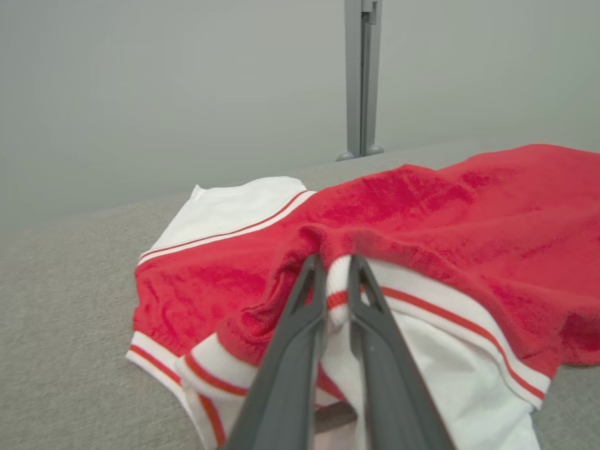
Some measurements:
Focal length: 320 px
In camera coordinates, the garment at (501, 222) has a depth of 0.218 metres.
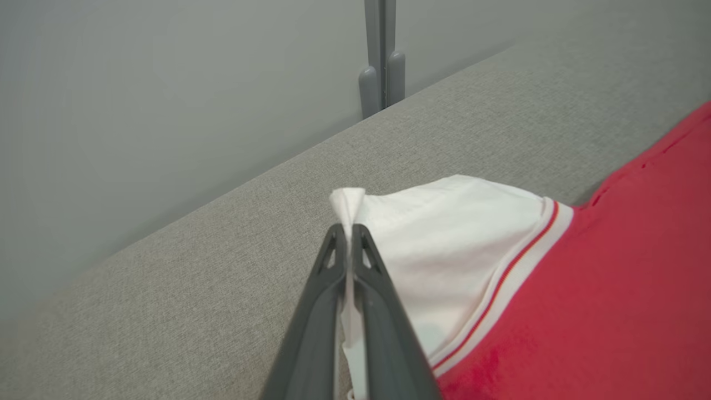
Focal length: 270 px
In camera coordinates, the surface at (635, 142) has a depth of 0.226 metres.
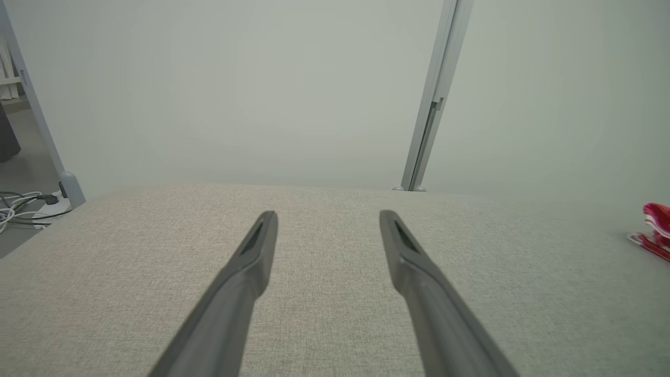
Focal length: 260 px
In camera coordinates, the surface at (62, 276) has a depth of 0.240 metres.
